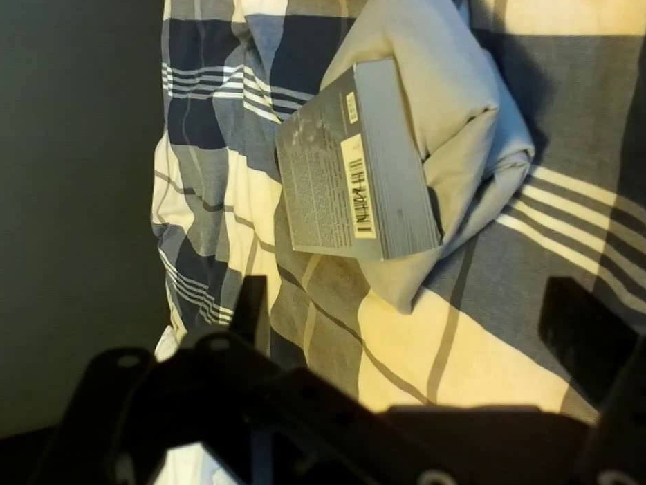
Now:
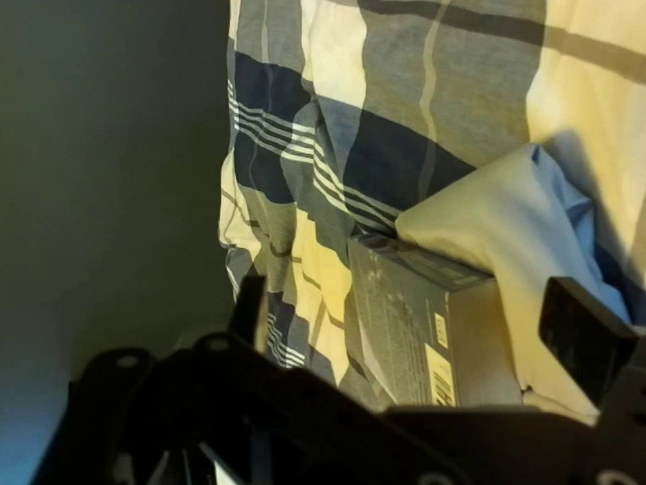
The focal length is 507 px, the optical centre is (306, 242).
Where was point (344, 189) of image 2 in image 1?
[271, 91]
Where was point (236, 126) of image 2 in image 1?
[170, 93]
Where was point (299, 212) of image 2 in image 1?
[230, 155]
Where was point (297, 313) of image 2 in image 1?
[230, 266]
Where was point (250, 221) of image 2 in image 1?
[184, 189]
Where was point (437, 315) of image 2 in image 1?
[348, 96]
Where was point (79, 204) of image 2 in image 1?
[1, 238]
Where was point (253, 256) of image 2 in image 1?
[186, 229]
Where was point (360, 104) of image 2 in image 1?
[283, 11]
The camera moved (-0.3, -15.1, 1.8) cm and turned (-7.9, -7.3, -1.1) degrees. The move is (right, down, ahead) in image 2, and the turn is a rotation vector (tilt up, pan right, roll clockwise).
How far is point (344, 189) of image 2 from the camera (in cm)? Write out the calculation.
Match in image 1: (271, 91)
Lens distortion: small
Without the rotation = (271, 91) rotated by (7.9, 7.3, 1.1) degrees = (339, 11)
Disparity in y = 11 - 189 = -178 px
Pixels from centre = 11 - 242 = -231 px
Depth = (focal length * move down - pixels from centre * move ahead) / disparity = (507 * (-15.1) - (-231) * 1.8) / (-178) = (-7655.7 - (-415.8)) / (-178) = -7239.9 / (-178) = 40.7 cm
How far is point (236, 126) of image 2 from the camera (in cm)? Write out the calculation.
Match in image 1: (170, 93)
Lens distortion: small
Without the rotation = (170, 93) rotated by (7.9, 7.3, 1.1) degrees = (236, 16)
Disparity in y = 16 - 126 = -110 px
Pixels from centre = 16 - 242 = -226 px
Depth = (focal length * move down - pixels from centre * move ahead) / disparity = (507 * (-15.1) - (-226) * 1.8) / (-110) = (-7655.7 - (-406.8)) / (-110) = -7248.9 / (-110) = 65.9 cm
